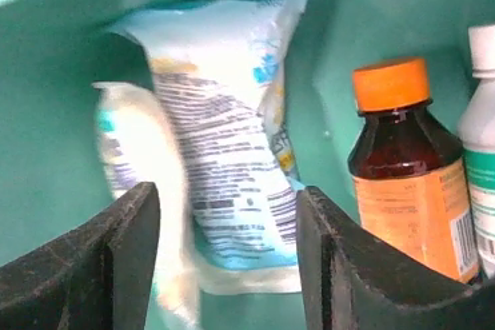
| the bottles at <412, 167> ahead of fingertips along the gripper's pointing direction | 0.03 m |
